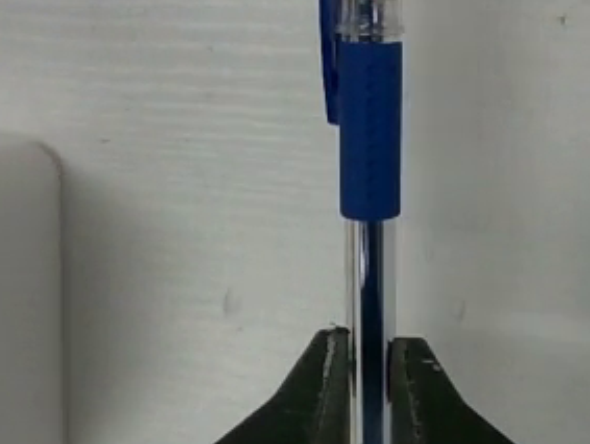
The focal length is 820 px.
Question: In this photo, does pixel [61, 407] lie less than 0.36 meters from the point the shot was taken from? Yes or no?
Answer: yes

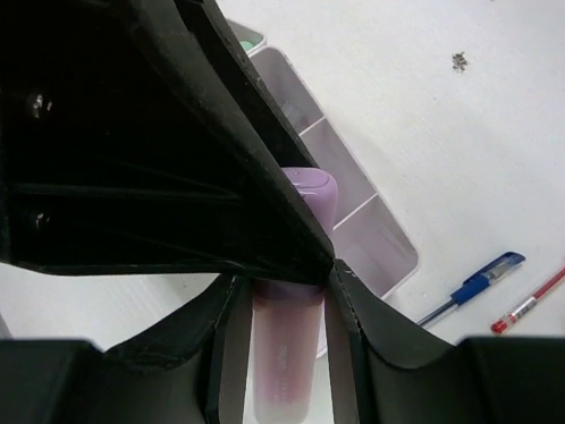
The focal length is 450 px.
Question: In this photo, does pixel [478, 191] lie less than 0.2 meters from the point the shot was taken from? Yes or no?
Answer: no

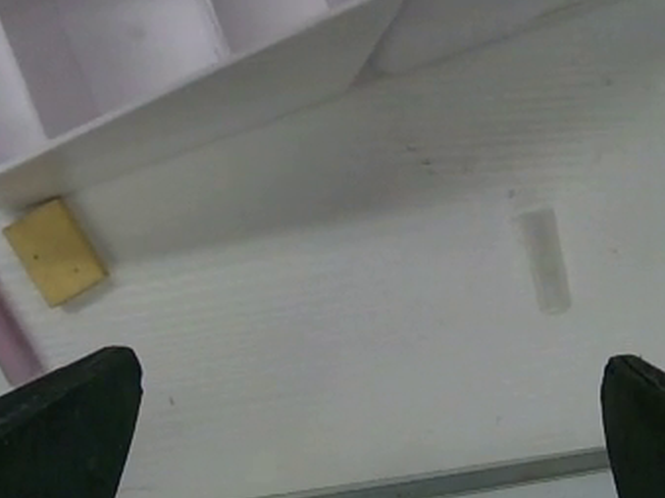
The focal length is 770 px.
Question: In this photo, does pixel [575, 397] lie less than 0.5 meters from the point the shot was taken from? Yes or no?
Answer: yes

